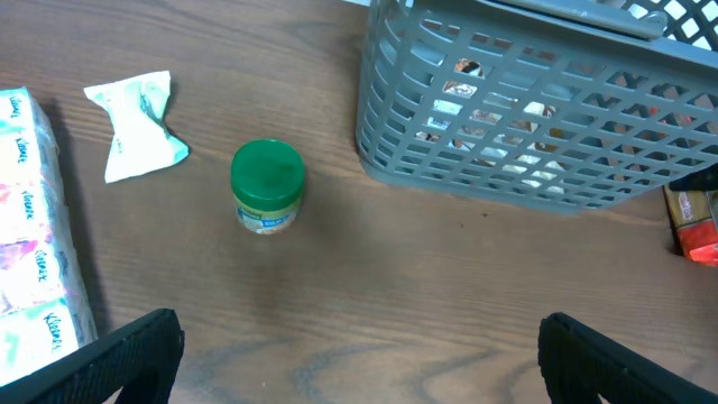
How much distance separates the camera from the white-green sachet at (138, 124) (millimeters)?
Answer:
359
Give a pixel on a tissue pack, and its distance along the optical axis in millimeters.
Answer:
(27, 225), 288 mm
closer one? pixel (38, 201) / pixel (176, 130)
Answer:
pixel (38, 201)
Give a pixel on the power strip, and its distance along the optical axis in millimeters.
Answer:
power strip not visible
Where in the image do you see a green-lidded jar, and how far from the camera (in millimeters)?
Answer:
(267, 183), 323 mm
